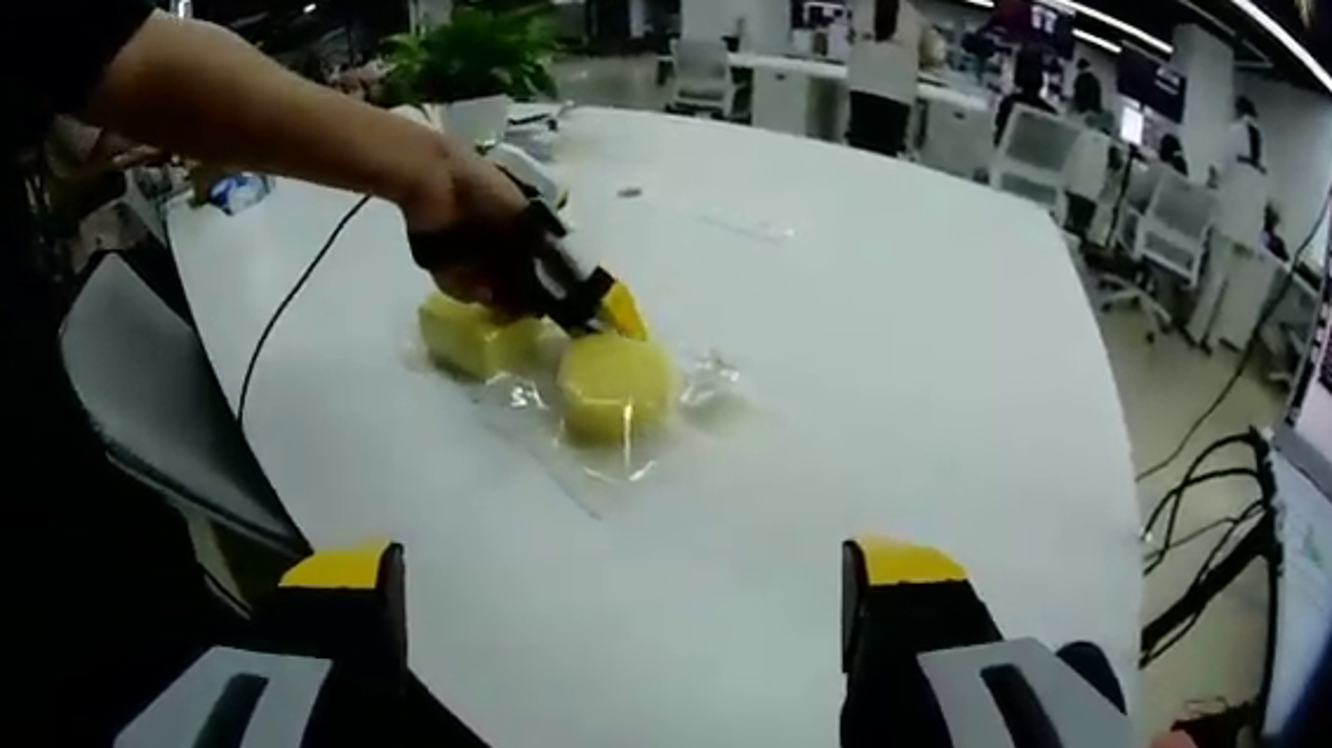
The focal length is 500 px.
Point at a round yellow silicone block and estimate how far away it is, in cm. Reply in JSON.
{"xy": [620, 384], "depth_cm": 32.4}
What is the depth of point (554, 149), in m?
0.977
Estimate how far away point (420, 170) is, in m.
0.291
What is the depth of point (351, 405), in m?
0.370
